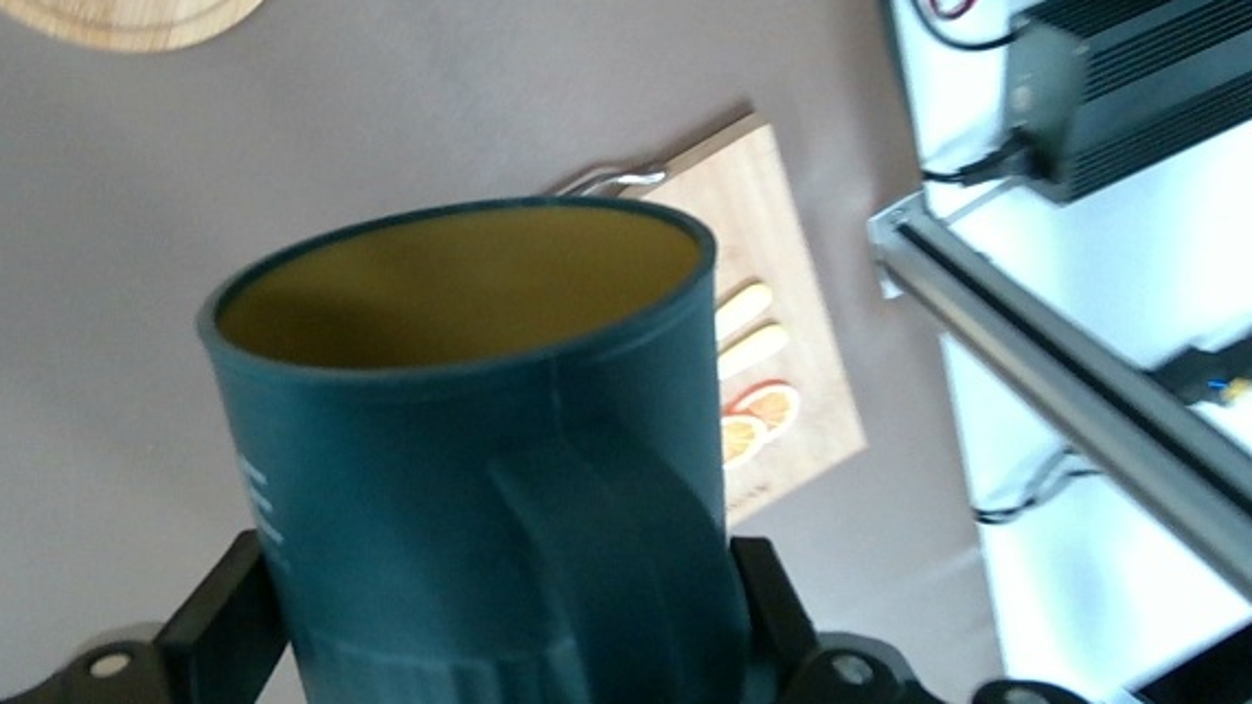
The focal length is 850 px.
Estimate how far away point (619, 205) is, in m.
0.152
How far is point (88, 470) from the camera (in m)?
0.457
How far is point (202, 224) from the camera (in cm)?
40.4
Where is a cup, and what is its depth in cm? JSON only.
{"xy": [472, 391], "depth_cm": 9.7}
